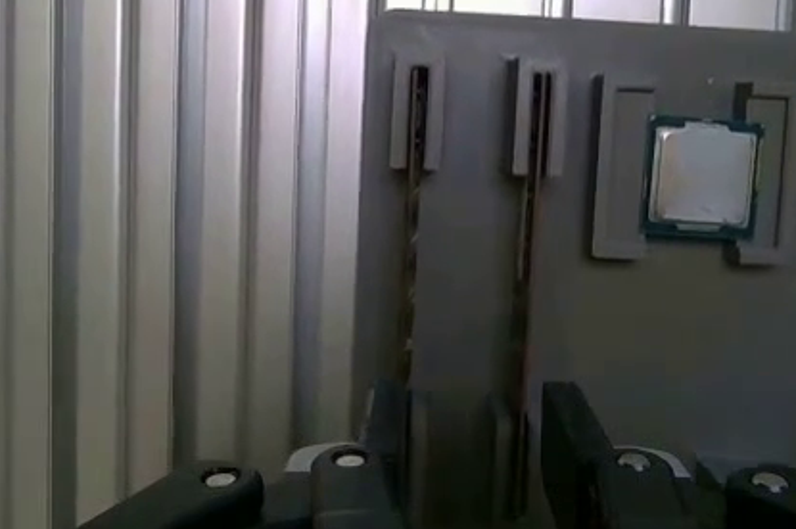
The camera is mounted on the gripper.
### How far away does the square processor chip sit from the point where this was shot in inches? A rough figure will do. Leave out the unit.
9

